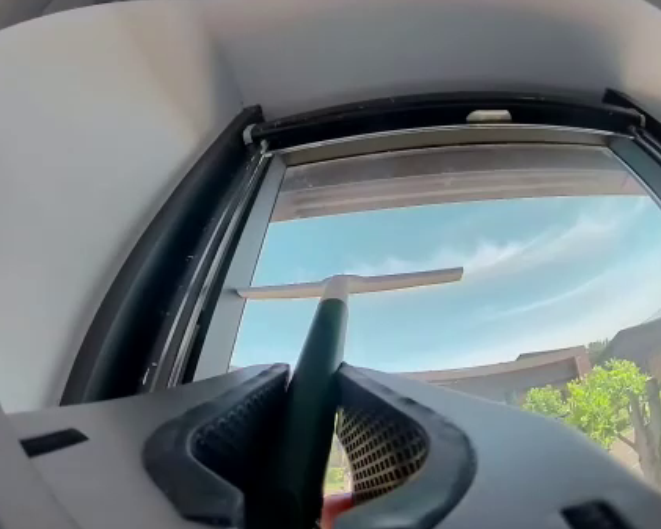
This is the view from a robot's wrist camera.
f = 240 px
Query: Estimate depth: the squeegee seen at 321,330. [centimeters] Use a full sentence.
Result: The squeegee seen at 321,330 sits 12.4 cm from the camera.
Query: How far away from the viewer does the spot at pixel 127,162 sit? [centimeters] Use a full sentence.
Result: The spot at pixel 127,162 sits 19.8 cm from the camera.
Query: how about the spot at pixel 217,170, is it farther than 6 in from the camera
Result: Yes
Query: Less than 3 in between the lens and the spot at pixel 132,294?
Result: No
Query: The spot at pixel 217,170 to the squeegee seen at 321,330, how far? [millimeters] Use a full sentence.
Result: The real-world distance between the spot at pixel 217,170 and the squeegee seen at 321,330 is approximately 301 mm.
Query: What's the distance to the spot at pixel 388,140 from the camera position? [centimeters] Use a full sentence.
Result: Seen from the camera, the spot at pixel 388,140 lies at a depth of 41.5 cm.
